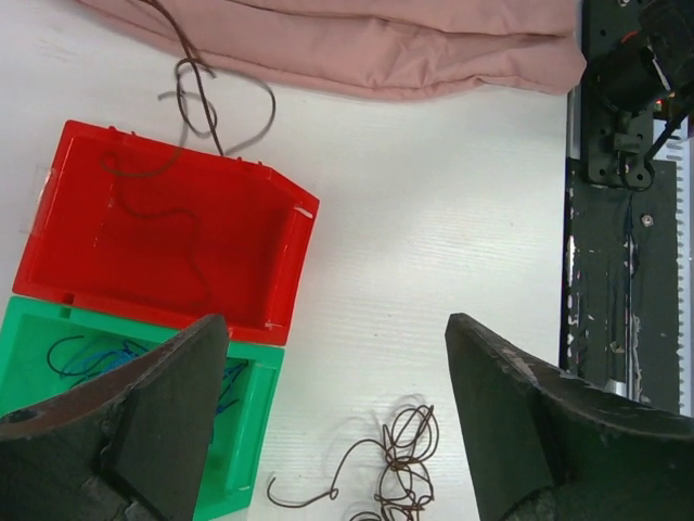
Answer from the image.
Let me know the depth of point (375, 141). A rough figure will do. 42 centimetres
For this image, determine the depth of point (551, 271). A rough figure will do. 43 centimetres
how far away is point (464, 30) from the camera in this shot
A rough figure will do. 43 centimetres
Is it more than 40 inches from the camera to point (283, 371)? no
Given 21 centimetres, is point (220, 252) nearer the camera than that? no
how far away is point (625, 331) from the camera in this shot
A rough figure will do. 44 centimetres
